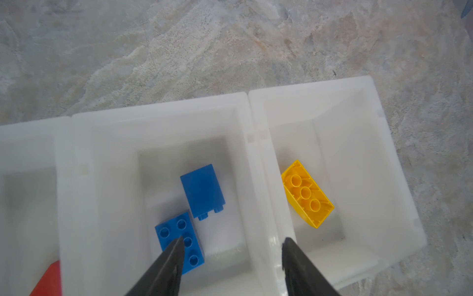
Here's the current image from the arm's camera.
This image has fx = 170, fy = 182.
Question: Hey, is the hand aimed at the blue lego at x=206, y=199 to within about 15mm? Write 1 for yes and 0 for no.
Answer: 0

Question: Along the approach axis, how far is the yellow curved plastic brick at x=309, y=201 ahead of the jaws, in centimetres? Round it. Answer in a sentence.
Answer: Depth-wise, along the approach, the yellow curved plastic brick at x=309, y=201 lies in front of the fingers by 8cm.

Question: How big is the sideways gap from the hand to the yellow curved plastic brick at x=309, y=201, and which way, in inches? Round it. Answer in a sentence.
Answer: The off-center distance of the yellow curved plastic brick at x=309, y=201 from the gripper centerline is 3in right.

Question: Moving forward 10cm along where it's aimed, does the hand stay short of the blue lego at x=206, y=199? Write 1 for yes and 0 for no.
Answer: 0

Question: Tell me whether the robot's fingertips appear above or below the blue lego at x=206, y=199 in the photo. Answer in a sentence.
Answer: The robot's fingertips appear below the blue lego at x=206, y=199 in the photo.

